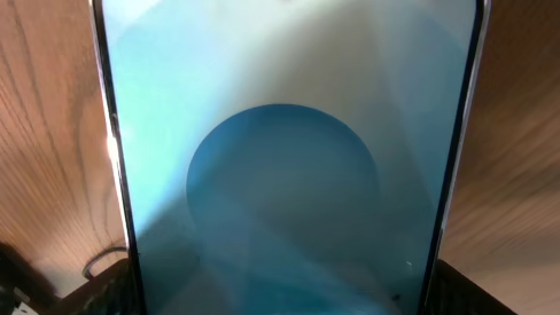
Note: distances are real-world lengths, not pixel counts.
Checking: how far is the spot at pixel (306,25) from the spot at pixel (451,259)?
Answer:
The estimated distance from the spot at pixel (451,259) to the spot at pixel (306,25) is 35.2 cm.
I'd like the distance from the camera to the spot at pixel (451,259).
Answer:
Looking through the camera, the spot at pixel (451,259) is about 35.8 cm away.
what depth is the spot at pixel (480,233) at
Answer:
The camera is separated from the spot at pixel (480,233) by 31.4 cm.
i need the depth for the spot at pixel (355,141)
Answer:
The distance between the lens and the spot at pixel (355,141) is 7.7 cm.
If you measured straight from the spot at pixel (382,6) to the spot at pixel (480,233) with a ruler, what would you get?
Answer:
The distance separating the spot at pixel (382,6) and the spot at pixel (480,233) is roughly 30.2 cm.
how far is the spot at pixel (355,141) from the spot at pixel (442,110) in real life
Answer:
Measured point to point, the spot at pixel (442,110) and the spot at pixel (355,141) are 1.8 cm apart.
